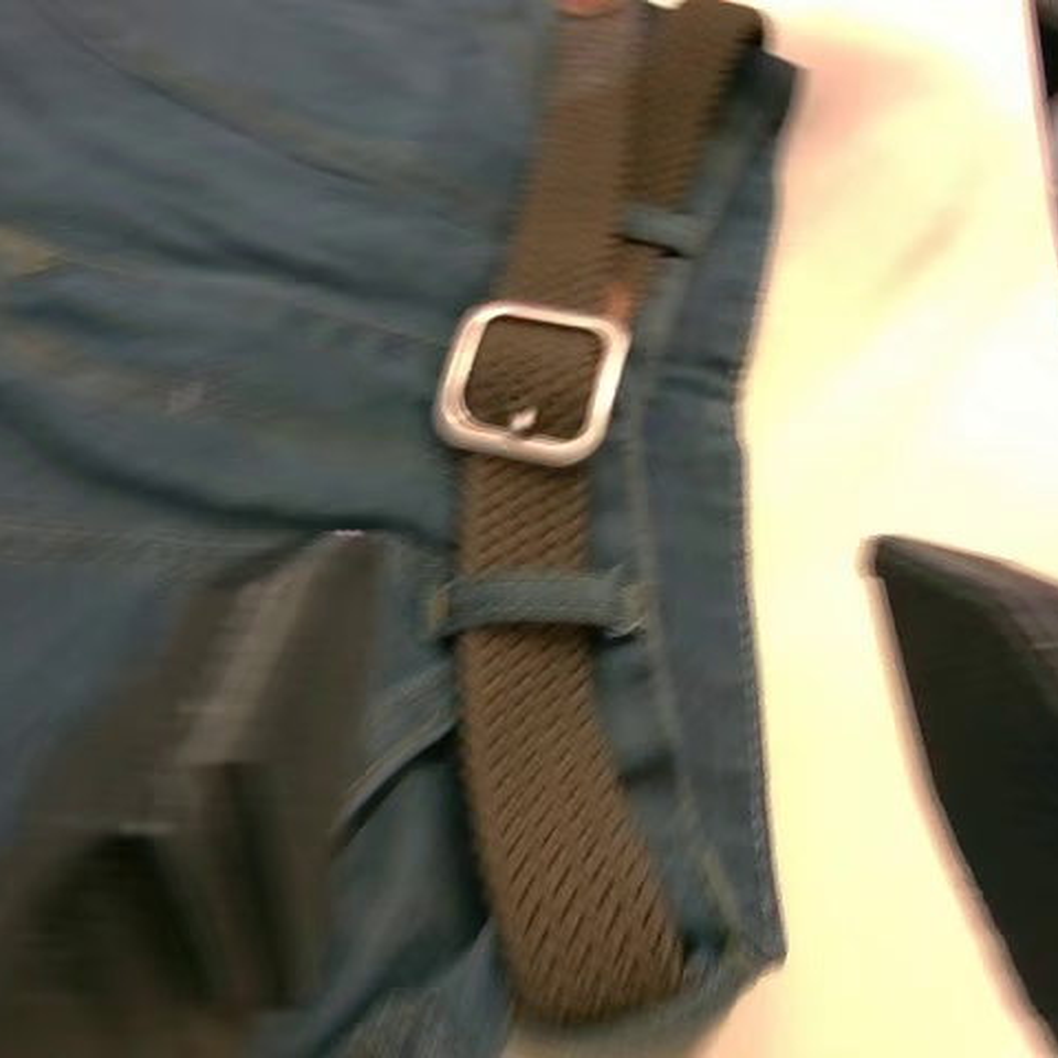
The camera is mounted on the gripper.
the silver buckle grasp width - 4.2 centimetres.
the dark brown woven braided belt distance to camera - 20.0 centimetres.
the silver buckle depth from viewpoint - 20.2 centimetres.
